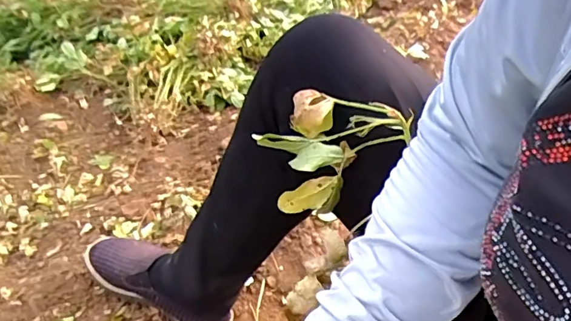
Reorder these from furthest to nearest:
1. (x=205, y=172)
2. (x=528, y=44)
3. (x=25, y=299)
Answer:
1. (x=205, y=172)
2. (x=25, y=299)
3. (x=528, y=44)

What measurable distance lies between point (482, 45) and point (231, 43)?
1227mm

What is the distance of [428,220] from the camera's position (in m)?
0.32

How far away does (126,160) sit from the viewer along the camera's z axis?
110.7cm

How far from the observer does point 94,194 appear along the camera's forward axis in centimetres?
101.5

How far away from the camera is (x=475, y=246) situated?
31.8 cm

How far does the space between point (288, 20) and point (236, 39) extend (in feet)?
1.11

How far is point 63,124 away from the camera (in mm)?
1151

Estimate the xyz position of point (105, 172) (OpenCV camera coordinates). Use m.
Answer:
(-0.401, 0.026, 1.060)

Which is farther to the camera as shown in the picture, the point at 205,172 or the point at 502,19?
the point at 205,172

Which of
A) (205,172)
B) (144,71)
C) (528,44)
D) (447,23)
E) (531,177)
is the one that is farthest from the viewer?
(447,23)

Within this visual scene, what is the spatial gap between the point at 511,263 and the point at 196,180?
81.5 cm

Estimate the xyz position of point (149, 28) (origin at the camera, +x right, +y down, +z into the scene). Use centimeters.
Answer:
(-39.8, -38.7, 139.1)

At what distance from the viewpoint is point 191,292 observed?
0.60 m

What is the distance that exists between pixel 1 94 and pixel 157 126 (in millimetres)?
377

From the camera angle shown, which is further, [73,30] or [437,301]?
[73,30]

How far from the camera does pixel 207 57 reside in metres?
1.37

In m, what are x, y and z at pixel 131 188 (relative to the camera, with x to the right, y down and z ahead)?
(-0.313, 0.057, 0.968)

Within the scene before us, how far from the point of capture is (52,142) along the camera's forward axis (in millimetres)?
1099

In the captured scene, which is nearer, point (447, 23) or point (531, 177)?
point (531, 177)

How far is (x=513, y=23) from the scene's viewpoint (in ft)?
0.80

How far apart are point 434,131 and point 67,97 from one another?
43.93 inches

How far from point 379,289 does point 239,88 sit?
1117 mm
